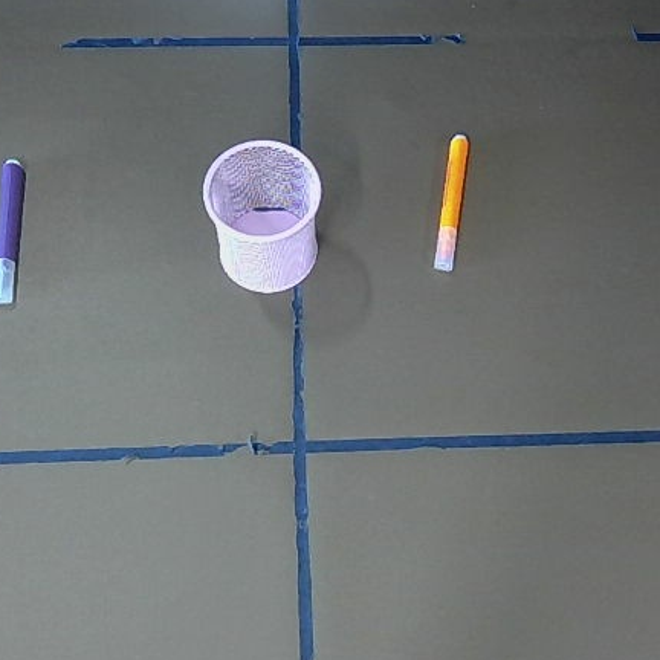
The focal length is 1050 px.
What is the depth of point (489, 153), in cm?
95.8
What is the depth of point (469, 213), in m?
0.927
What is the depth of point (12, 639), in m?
0.770
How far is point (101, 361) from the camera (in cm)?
85.5
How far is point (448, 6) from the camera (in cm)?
102.2
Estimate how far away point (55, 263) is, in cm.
89.3
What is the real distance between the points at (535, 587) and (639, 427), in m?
0.157
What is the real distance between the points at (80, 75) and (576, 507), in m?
0.585
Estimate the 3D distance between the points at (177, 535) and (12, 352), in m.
0.205
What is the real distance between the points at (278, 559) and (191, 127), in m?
0.402
